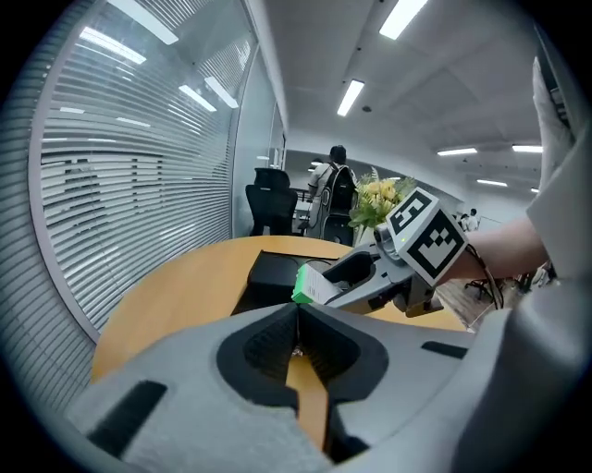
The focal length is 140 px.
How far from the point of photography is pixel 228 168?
0.96m

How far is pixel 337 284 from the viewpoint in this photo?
0.772 feet

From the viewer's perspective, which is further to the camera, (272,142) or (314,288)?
(272,142)

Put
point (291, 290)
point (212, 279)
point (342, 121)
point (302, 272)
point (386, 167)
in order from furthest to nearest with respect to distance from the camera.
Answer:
1. point (386, 167)
2. point (342, 121)
3. point (212, 279)
4. point (291, 290)
5. point (302, 272)

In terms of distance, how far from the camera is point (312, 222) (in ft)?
5.23

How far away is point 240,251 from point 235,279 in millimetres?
197

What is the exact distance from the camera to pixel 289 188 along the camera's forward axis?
114.2cm

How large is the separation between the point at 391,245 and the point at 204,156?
937mm

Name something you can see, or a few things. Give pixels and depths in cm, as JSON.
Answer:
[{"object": "bandage box", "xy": [312, 284], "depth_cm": 19.7}]

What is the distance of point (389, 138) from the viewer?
3354mm

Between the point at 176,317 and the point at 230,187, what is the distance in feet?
3.41

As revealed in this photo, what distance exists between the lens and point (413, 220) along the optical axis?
4.62 inches

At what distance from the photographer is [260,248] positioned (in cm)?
62.0

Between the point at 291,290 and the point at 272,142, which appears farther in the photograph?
the point at 272,142

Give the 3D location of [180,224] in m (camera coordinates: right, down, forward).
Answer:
(-0.571, -0.053, 0.578)

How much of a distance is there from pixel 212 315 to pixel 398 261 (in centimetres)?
35.0

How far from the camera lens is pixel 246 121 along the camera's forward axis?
1.02 m

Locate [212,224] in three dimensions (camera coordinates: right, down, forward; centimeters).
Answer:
(-57.8, -7.4, 88.1)
